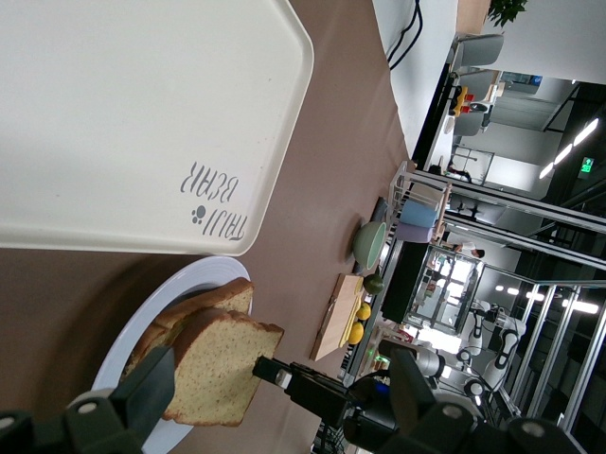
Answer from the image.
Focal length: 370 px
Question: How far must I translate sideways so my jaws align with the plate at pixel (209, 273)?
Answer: left: 8.3cm

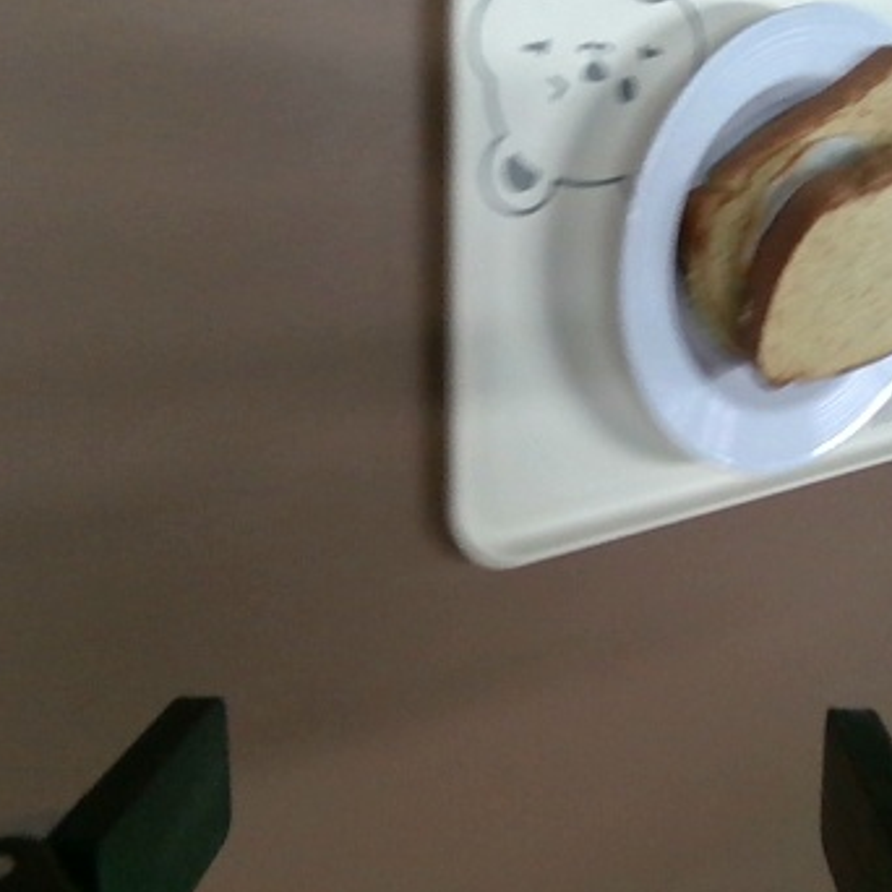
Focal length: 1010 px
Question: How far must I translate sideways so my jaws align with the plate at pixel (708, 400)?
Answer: right: 6.6cm

